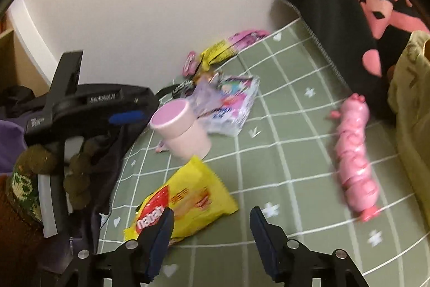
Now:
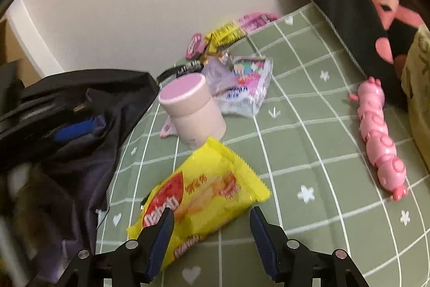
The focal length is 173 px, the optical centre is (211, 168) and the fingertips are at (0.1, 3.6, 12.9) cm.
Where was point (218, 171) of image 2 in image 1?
[197, 186]
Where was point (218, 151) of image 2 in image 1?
[199, 169]
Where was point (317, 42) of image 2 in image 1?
[304, 58]
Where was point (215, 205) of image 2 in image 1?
[191, 214]
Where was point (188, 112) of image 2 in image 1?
[175, 135]
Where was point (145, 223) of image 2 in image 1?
[138, 227]
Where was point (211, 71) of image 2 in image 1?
[202, 91]
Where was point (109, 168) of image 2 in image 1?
[113, 176]
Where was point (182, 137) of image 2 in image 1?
[173, 153]
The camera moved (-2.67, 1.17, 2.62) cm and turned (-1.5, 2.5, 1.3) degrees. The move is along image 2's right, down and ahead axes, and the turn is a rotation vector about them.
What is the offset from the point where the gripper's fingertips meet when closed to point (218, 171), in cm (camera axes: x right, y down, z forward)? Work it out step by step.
In image 1: (197, 186)
Lens distortion: small
Without the rotation = (197, 186) rotated by (1.5, -2.5, -1.3) degrees = (190, 182)
Disparity in x = 190 − 218 = -28 px
Pixels from centre = 190 − 211 = -21 px
Depth = (focal length × move right − pixels from centre × move ahead) / disparity = (173 × (-2.67) − (-21) × 2.62) / (-28) = (-461.91 − (-55.02)) / (-28) = -406.89 / (-28) = 14.5 cm
Right of the camera = (x − centre x) × depth / focal length = (218 − 211) × 14.5 / 173 = 0.6 cm
Down from the camera = (y − centre y) × depth / focal length = (171 − 168) × 14.5 / 173 = 0.3 cm
Offset = (right, down, depth) − fingertips = (0.6, 0.3, 14.5) − (0.1, 3.6, 12.9) = (0.5, -3.3, 1.6) cm
Between the fingers? no
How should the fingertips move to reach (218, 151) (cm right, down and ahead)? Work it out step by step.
In image 1: (199, 169)
Lens distortion: small
Without the rotation = (199, 169) rotated by (1.5, -2.5, -1.3) degrees = (191, 165)
Disparity in x = 191 − 218 = -27 px
Pixels from centre = 191 − 211 = -20 px
Depth = (focal length × move right − pixels from centre × move ahead) / disparity = (173 × (-2.67) − (-20) × 2.62) / (-27) = (-461.91 − (-52.4)) / (-27) = -409.51 / (-27) = 15.2 cm
Right of the camera = (x − centre x) × depth / focal length = (218 − 211) × 15.2 / 173 = 0.6 cm
Down from the camera = (y − centre y) × depth / focal length = (151 − 168) × 15.2 / 173 = -1.5 cm
Offset = (right, down, depth) − fingertips = (0.6, -1.5, 15.2) − (0.1, 3.6, 12.9) = (0.5, -5.1, 2.3) cm
Between the fingers? no
